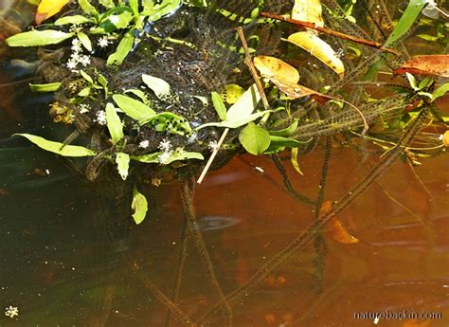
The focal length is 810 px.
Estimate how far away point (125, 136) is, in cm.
55.5
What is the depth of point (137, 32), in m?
0.58
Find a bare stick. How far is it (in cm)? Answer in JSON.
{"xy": [331, 32], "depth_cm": 58.8}
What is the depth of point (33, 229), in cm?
60.8
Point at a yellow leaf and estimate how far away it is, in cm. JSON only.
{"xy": [318, 49], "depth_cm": 58.4}
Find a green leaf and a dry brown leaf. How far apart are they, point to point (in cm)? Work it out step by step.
Green leaf: pixel (58, 147), depth ≈ 56.2 cm
Dry brown leaf: pixel (276, 68), depth ≈ 57.3 cm
Offset across the image ≈ 16.1 cm
Depth offset = 57.3 − 56.2 = 1.1 cm
Distance = √(offset across the image² + depth offset²) = √(16.1² + 1.1²) = 16.1 cm
